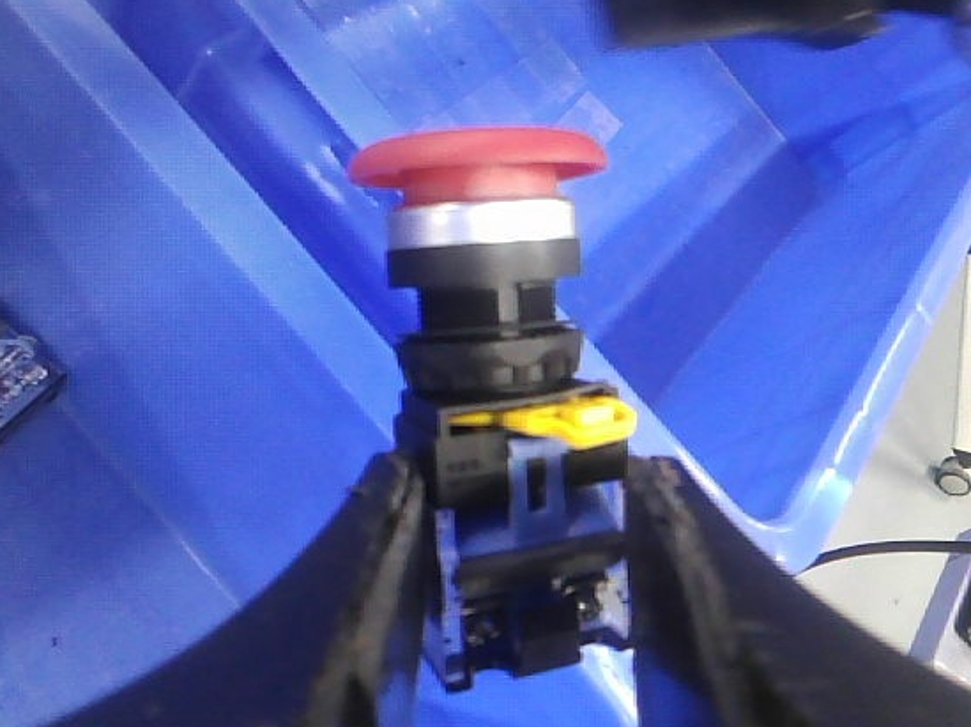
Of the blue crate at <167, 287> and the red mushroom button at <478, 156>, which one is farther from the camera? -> The blue crate
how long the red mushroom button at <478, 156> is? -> 34 mm
